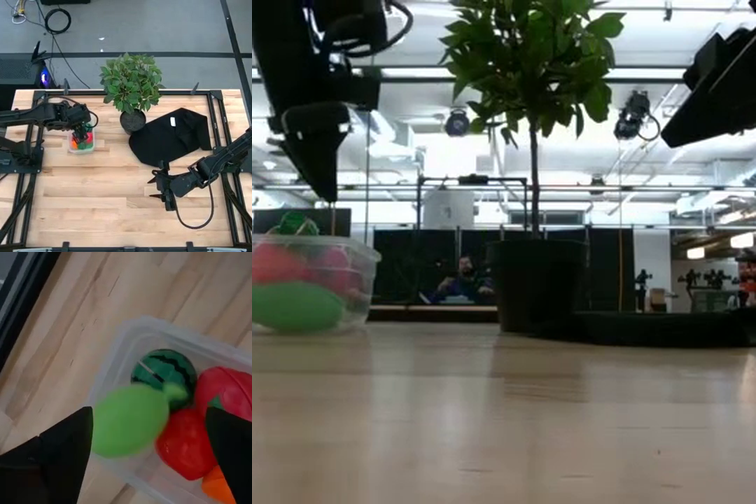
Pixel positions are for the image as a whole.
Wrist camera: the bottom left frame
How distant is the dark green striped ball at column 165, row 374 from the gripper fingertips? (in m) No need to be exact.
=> Around 0.09 m
